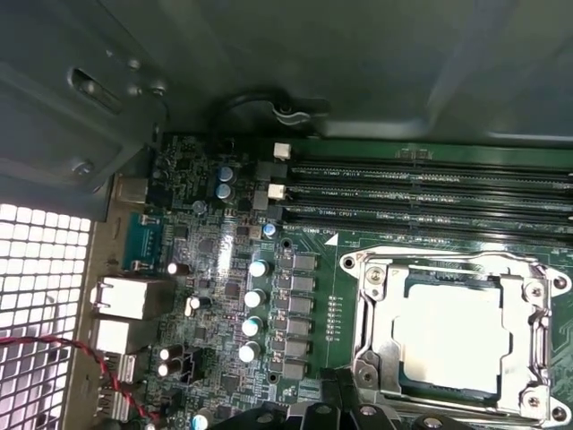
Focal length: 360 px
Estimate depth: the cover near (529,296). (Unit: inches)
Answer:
6.2 inches
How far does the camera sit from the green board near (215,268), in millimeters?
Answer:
179 millimeters
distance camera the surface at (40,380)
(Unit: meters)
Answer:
0.152 meters
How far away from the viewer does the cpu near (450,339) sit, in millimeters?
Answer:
160 millimeters
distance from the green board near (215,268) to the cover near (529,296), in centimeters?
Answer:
14.6 centimeters
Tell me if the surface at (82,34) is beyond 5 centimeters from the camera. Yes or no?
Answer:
yes
